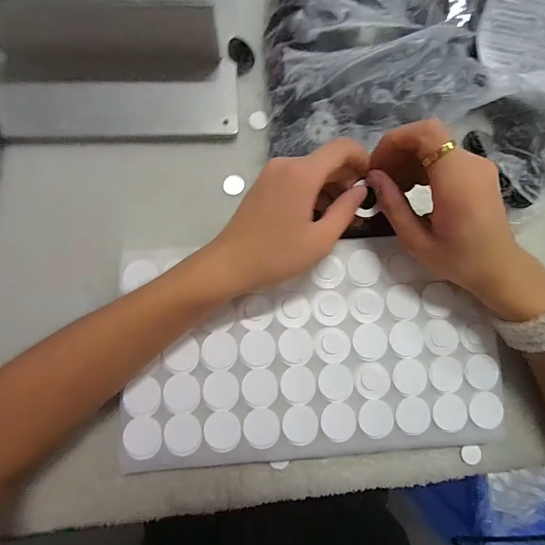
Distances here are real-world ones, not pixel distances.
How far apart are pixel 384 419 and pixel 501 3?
1.110 ft

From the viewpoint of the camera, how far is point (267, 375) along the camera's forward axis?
0.256m

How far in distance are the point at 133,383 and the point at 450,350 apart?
244 millimetres

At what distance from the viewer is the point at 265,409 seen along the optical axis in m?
0.253

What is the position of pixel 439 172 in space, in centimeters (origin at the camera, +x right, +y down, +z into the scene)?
(9.9, -5.9, 19.9)

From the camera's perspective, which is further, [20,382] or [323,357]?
[323,357]

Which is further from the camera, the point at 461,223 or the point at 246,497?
the point at 246,497

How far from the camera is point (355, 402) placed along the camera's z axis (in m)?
0.258

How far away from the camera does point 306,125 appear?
0.281m

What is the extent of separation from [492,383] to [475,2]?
303 millimetres

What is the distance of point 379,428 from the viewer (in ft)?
0.842

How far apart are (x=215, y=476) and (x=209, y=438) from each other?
44 millimetres

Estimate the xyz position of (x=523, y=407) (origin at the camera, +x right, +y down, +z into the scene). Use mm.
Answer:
(214, 115, 288)

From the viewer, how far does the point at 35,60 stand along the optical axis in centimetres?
26.9

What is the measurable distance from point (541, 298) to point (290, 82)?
24.9 cm

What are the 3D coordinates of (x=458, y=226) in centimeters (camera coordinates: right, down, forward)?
(11.5, -2.9, 20.8)

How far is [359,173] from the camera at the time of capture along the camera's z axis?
0.778ft

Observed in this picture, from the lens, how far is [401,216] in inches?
9.04

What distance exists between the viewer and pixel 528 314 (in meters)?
0.226

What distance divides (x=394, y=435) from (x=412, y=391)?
0.118 ft

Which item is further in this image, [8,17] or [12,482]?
[8,17]
